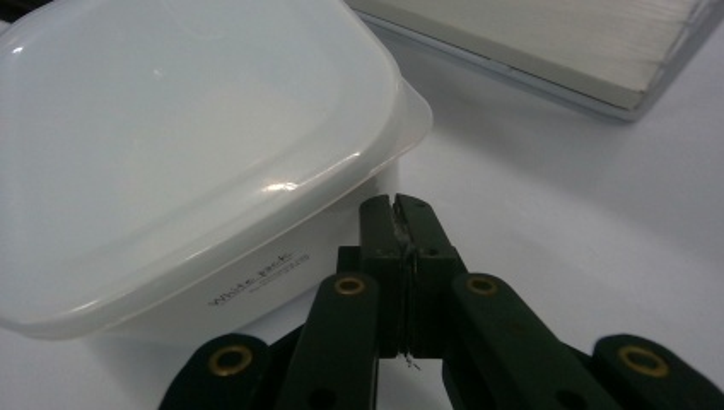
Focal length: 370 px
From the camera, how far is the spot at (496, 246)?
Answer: 13.4 cm
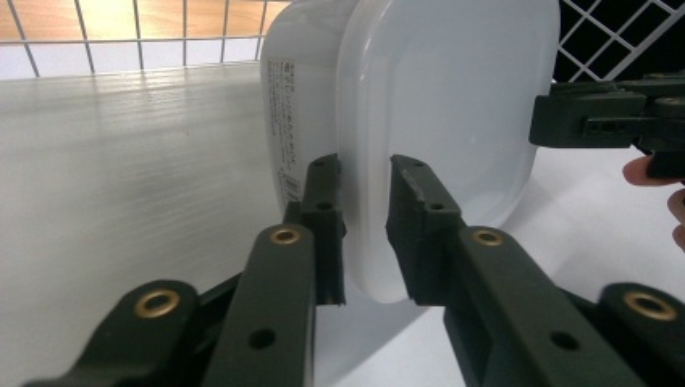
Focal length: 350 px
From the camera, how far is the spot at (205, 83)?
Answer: 22.3 cm
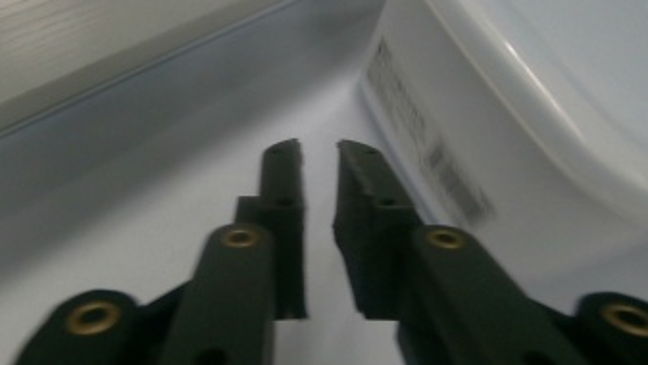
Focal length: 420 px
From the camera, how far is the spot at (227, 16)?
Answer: 16.3 cm
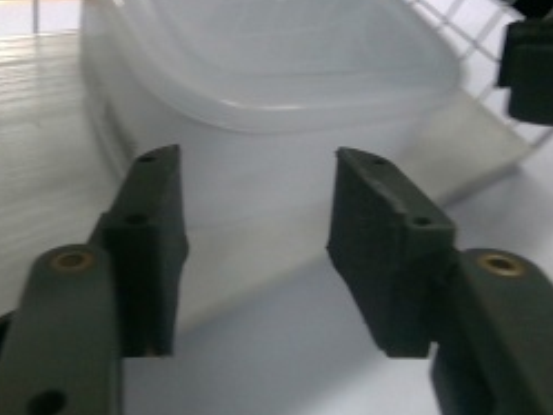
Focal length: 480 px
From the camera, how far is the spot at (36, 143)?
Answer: 17.4 cm
